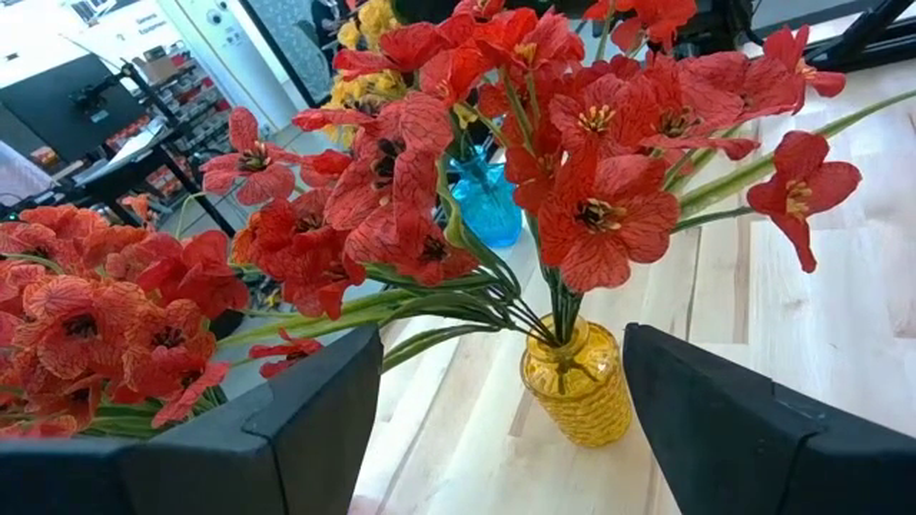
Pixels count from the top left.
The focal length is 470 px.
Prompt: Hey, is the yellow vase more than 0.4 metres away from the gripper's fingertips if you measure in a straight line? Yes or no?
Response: no

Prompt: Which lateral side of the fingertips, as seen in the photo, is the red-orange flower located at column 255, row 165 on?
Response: left

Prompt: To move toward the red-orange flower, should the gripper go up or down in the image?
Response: up

